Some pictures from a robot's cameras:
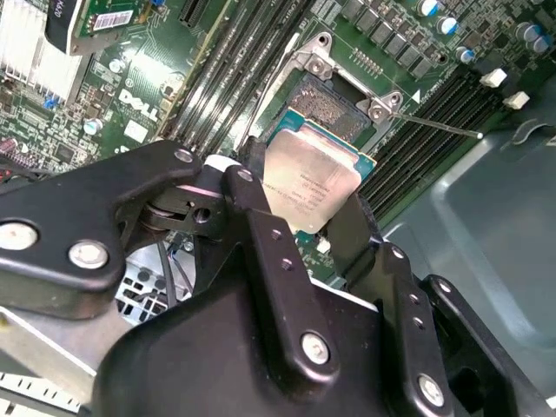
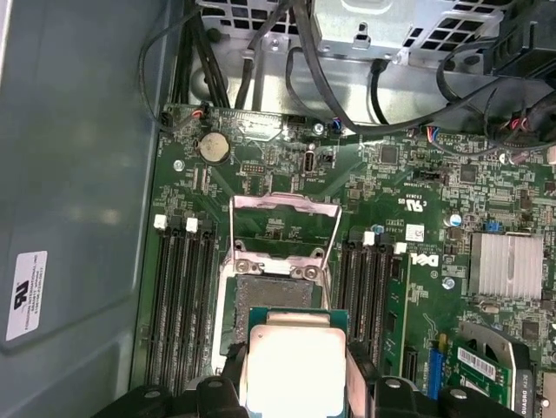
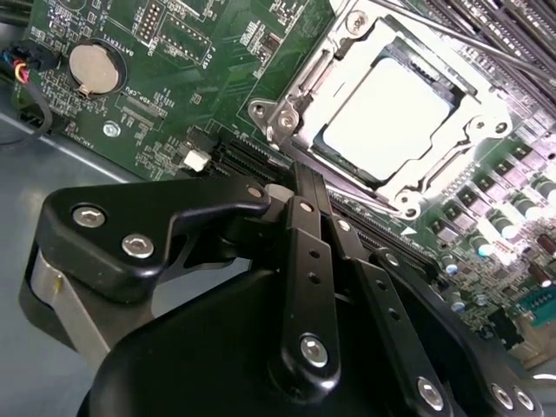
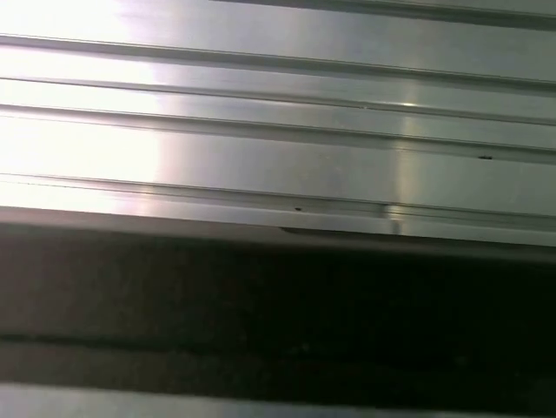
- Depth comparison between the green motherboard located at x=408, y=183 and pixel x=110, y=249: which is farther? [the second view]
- The green motherboard located at x=408, y=183
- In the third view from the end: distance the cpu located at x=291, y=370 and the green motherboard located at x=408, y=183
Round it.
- 0.16 m
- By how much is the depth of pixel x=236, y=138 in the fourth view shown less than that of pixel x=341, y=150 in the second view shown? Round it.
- 0.04 m
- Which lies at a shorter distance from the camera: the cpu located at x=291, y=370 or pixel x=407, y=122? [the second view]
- The cpu located at x=291, y=370
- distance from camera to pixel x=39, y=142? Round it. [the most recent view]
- 0.20 m
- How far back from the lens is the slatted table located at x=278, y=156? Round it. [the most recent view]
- 0.21 m
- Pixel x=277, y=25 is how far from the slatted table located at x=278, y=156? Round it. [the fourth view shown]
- 0.07 m
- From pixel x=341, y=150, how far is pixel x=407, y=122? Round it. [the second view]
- 0.05 m
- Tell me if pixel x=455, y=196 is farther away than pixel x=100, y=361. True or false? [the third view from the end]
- True
